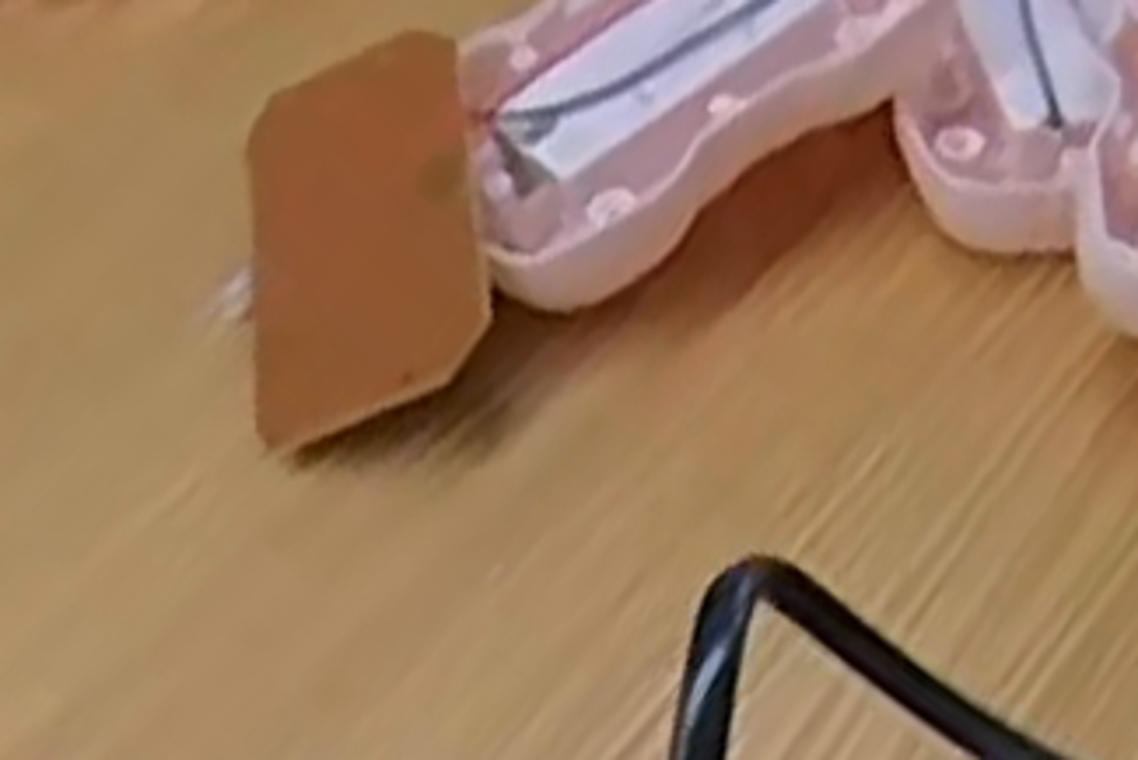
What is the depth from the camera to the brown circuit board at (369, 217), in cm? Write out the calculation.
Edge pixels: (361, 50), (377, 418)
Actual size parallel to the image plane ≈ 5.5 cm
Size in the image = √((377 − 361)² + (418 − 50)²) = 368 px
Focal length ≈ 2340 px
Distance from the camera = focal length × actual size / size in the image = 2340 × 5.5 / 368 = 35.0 cm
